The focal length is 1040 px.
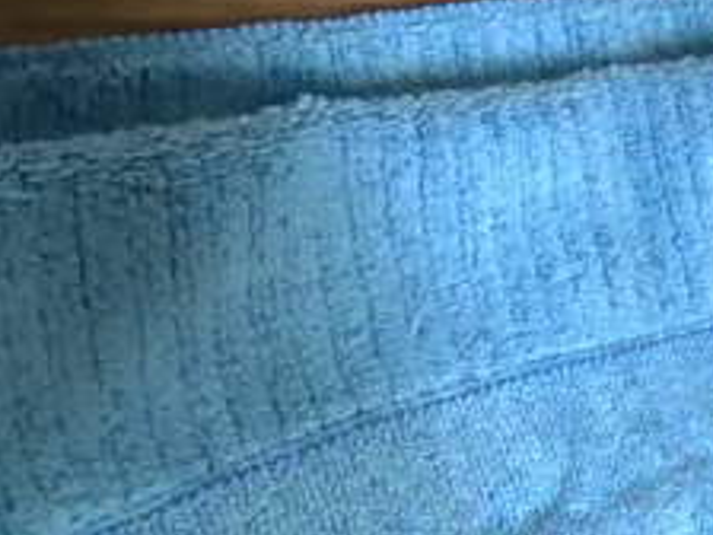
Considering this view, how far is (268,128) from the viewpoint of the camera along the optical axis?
0.179 m

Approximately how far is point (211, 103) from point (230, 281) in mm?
37

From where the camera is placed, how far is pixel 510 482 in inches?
7.60

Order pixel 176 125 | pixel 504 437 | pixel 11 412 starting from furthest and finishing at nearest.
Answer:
1. pixel 504 437
2. pixel 176 125
3. pixel 11 412

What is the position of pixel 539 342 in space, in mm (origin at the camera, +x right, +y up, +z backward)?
(36, -15, -201)

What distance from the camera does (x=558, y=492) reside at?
7.73 inches

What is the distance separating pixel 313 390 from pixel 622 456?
0.221 ft

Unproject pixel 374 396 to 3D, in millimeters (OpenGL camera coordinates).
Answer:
(4, -23, -186)

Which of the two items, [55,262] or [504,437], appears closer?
[55,262]

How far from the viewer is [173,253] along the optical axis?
167 millimetres

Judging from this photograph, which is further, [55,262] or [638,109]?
[638,109]

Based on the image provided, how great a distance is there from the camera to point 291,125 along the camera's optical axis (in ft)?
0.594

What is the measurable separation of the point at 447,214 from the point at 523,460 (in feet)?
0.161

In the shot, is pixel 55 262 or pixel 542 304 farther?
pixel 542 304

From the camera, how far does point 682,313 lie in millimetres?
216

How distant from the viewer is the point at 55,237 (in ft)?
0.513

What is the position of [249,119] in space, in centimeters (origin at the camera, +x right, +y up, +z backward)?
(-1.7, 2.5, -18.0)

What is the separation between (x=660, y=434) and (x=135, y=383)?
10.8cm

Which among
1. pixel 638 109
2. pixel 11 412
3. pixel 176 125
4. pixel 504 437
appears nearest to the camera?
pixel 11 412

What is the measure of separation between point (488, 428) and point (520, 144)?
55mm

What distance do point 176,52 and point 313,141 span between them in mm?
31

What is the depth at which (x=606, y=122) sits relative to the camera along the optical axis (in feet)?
0.707

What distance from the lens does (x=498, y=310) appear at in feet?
0.654
